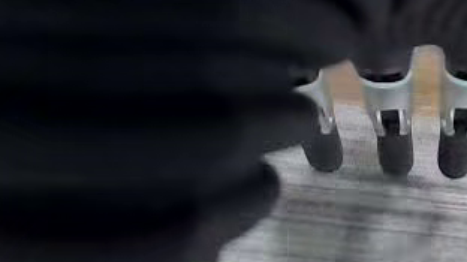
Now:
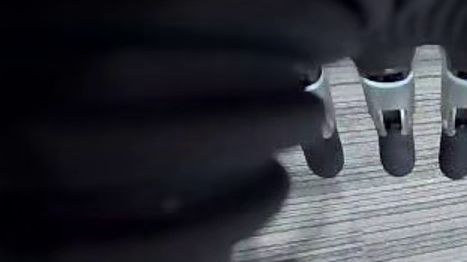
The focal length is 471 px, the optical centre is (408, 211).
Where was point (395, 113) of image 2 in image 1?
on the gripper
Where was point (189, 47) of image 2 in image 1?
on the gripper
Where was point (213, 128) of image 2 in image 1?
on the gripper
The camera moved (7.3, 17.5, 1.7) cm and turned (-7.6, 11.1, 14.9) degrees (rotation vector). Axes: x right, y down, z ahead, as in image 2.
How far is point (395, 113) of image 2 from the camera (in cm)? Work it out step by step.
Same point in image 1: it moves with the camera, so can't triangulate
Depth by eye ≈ 14.2 cm
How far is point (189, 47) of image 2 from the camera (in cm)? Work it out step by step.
Same point in image 1: it moves with the camera, so can't triangulate
Depth by eye ≈ 5.3 cm
